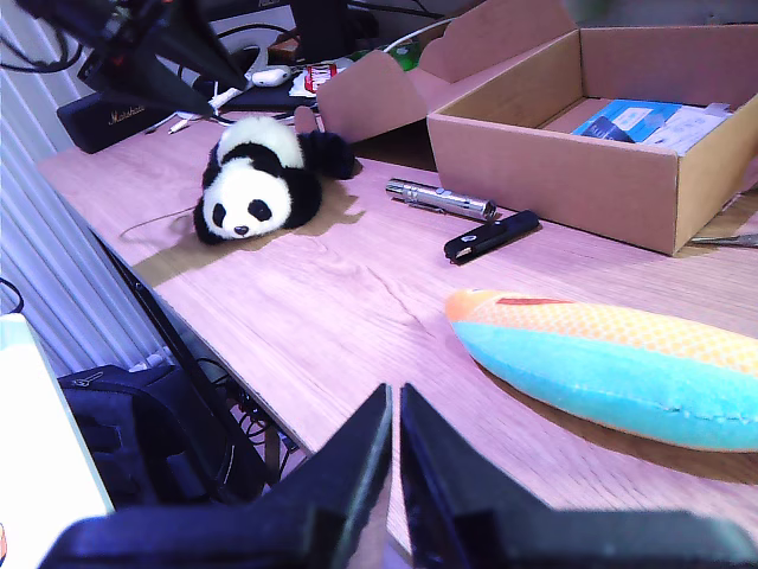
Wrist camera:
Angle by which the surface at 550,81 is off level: 89°
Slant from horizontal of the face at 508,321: 35°
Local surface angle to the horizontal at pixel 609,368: 40°
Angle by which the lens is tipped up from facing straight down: 55°
